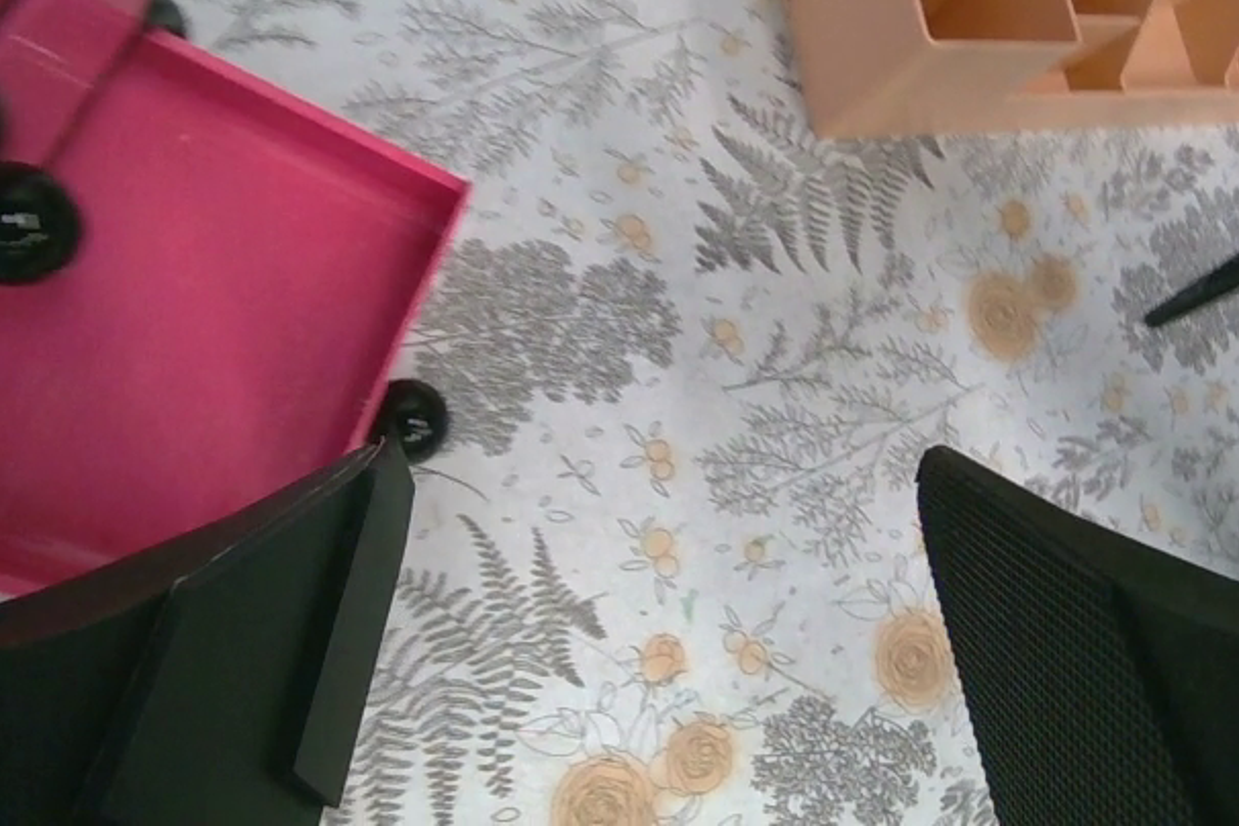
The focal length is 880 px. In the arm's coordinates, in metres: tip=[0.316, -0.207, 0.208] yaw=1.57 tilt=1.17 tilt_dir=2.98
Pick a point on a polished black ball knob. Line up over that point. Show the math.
Polished black ball knob: pixel (7, 223)
Going straight down, the gripper lands at: (472, 522)
Gap right in the image ≈ -0.129 m
Gap up in the image ≈ 0.060 m
Image right, in the arm's axes = (cos(yaw), sin(yaw)) = (cos(1.57), sin(1.57)) = (0.001, 1.000)
Image up, in the arm's axes = (-sin(yaw), cos(yaw)) = (-1.000, 0.001)
Move = gap right · image right + gap up · image up = -0.129 · (0.001, 1.000) + 0.060 · (-1.000, 0.001) = (-0.060, -0.129) m
Goal = tip + move = (0.316, -0.207) + (-0.060, -0.129) = (0.256, -0.336) m
Length of the move = √((-0.060)² + (-0.129)²) = 0.142 m
Lined up to begin with (within 0.02 m)? 0.142 ≥ 0.02, so no
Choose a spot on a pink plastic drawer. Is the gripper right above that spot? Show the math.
Pink plastic drawer: pixel (133, 391)
Going straight down, the gripper lands at: (472, 522)
Gap right in the image ≈ -0.115 m
Gap up in the image ≈ 0.038 m
Image right, in the arm's axes = (cos(yaw), sin(yaw)) = (cos(1.57), sin(1.57)) = (0.001, 1.000)
Image up, in the arm's axes = (-sin(yaw), cos(yaw)) = (-1.000, 0.001)
Move = gap right · image right + gap up · image up = -0.115 · (0.001, 1.000) + 0.038 · (-1.000, 0.001) = (-0.038, -0.115) m
Goal = tip + move = (0.316, -0.207) + (-0.038, -0.115) = (0.278, -0.322) m
Length of the move = √((-0.038)² + (-0.115)²) = 0.121 m
Lined up (within 0.02 m)? 0.121 ≥ 0.02, so no
